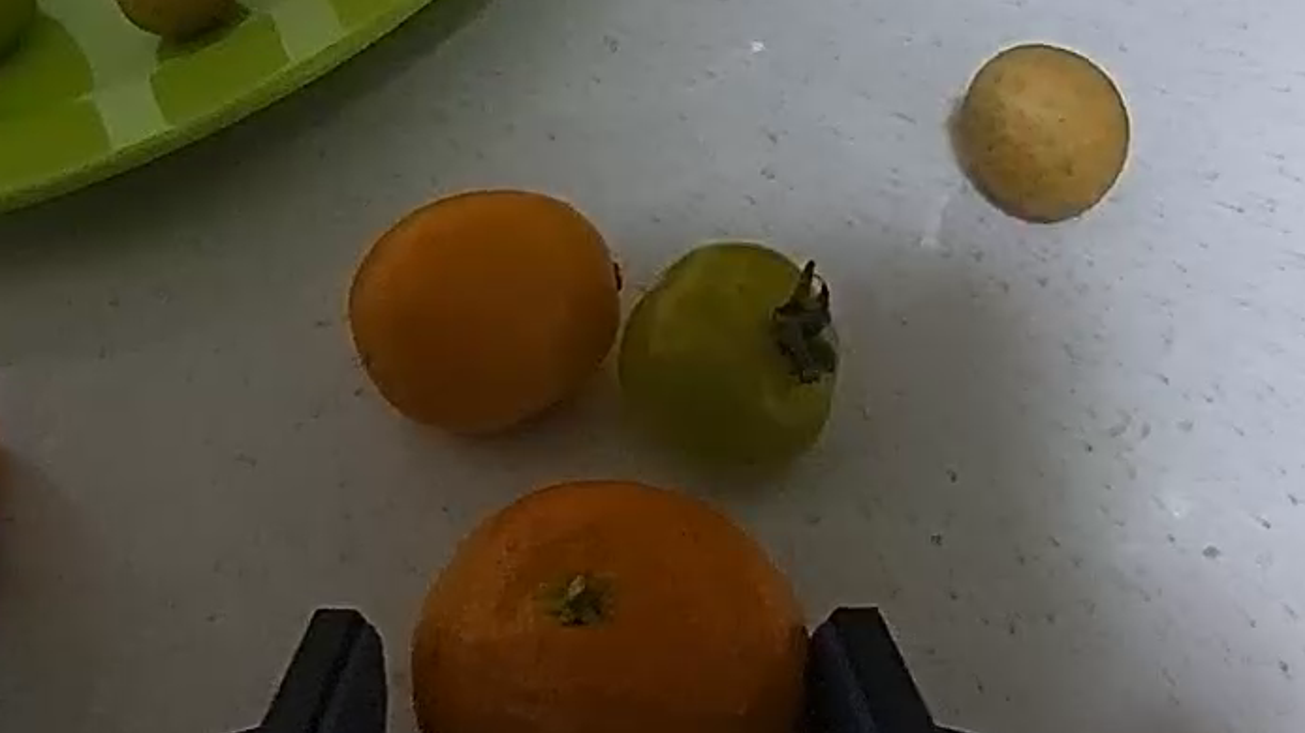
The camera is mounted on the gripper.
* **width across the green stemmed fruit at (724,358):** 2.8 cm
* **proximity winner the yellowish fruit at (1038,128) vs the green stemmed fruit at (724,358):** the green stemmed fruit
